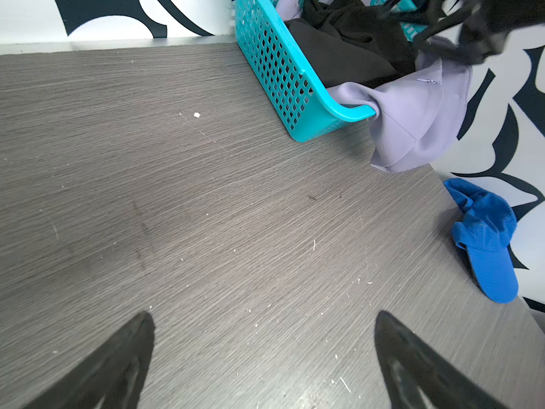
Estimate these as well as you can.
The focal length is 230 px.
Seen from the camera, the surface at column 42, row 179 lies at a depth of 7.6 in.
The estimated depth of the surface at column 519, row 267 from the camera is 18.6 in.
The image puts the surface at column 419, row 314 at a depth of 13.0 in.
